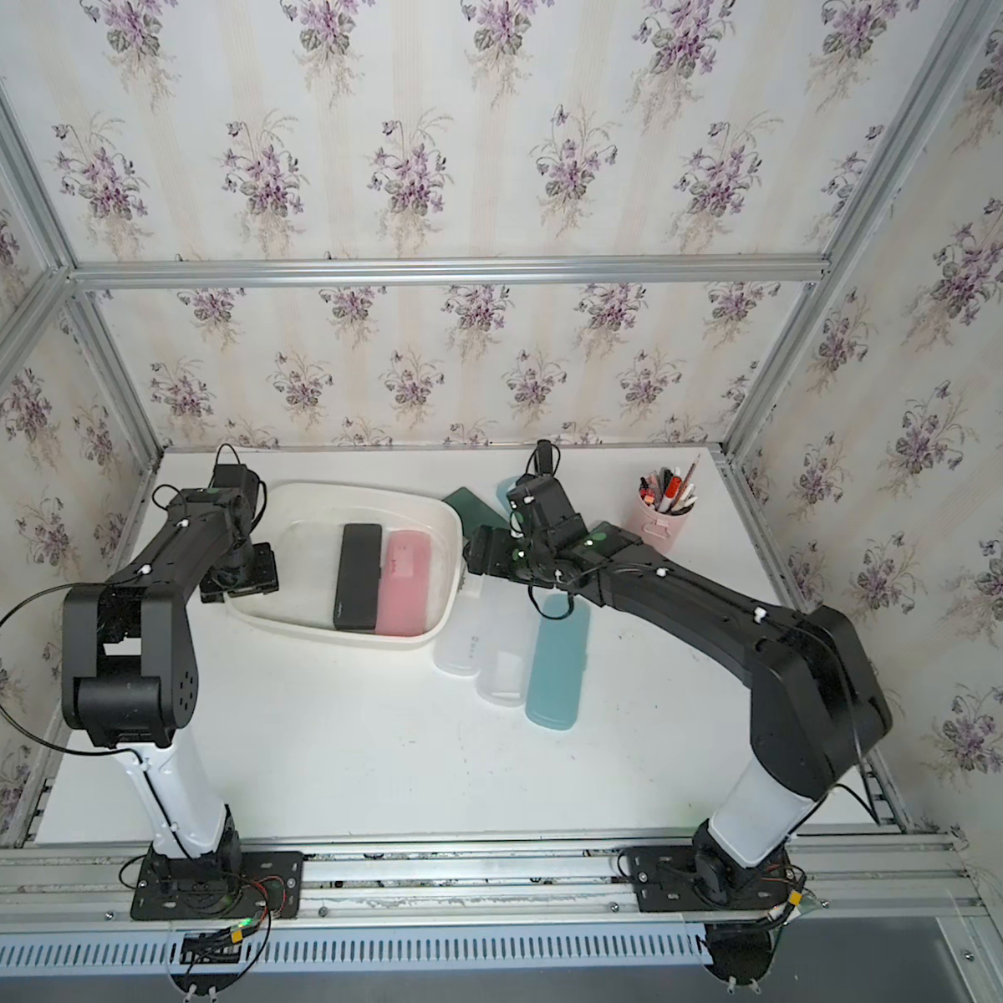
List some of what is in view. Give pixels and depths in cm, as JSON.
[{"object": "black pencil case", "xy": [358, 574], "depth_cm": 101.6}, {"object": "pink pencil case", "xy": [404, 566], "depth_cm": 103.8}, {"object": "aluminium rail frame", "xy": [367, 910], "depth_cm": 73.5}]
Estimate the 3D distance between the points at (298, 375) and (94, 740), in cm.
77.0
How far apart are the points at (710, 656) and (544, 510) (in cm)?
23.0
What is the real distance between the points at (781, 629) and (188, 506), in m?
0.588
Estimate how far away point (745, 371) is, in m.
1.156
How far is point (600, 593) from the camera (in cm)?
63.8
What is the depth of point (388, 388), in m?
1.171
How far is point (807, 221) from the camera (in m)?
0.941
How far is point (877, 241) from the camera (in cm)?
91.3
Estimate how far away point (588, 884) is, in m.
0.761
